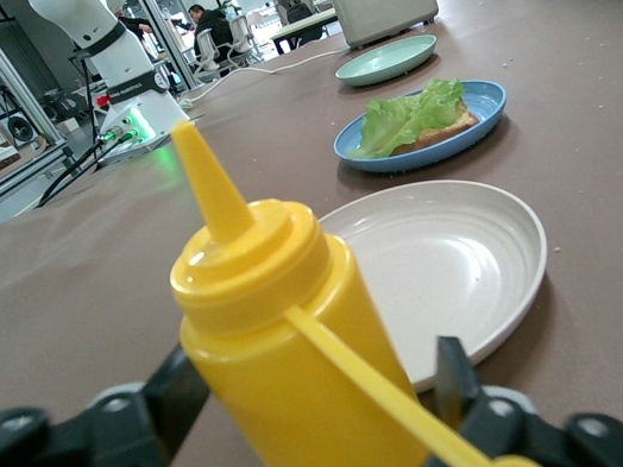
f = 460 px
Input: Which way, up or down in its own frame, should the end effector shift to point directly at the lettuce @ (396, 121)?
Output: up
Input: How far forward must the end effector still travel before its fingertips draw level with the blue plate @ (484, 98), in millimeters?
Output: 378 mm
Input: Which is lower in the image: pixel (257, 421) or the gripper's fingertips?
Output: pixel (257, 421)
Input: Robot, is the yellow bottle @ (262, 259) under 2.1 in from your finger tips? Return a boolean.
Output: false
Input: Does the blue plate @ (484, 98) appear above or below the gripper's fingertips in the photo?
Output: above
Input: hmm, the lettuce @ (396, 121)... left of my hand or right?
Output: right
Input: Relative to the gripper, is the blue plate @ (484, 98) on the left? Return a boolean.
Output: false
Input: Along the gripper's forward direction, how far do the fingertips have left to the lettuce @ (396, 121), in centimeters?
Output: 33.7 cm
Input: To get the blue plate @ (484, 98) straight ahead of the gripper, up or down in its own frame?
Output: up
